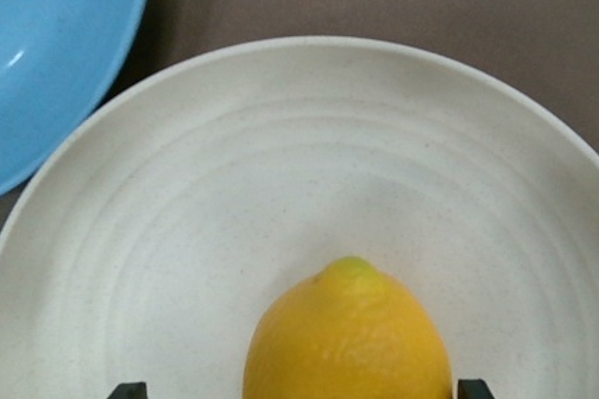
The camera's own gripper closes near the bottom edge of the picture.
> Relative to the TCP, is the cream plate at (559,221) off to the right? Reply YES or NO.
YES.
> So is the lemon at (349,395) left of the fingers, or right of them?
right
